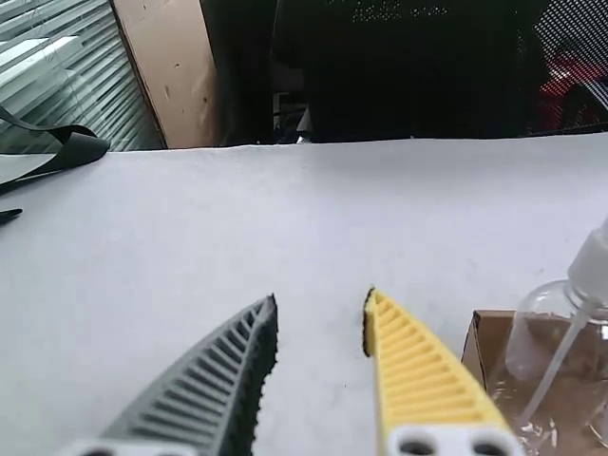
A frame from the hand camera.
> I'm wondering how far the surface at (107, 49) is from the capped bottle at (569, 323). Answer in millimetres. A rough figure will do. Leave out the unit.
882
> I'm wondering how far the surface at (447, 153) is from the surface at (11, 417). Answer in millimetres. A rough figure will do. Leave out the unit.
398
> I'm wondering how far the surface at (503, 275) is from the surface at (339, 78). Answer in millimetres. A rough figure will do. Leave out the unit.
340
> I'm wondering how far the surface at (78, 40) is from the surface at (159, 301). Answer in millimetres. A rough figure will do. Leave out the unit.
639
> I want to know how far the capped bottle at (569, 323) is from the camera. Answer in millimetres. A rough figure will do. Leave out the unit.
156
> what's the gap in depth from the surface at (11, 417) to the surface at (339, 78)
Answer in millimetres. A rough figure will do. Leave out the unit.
289
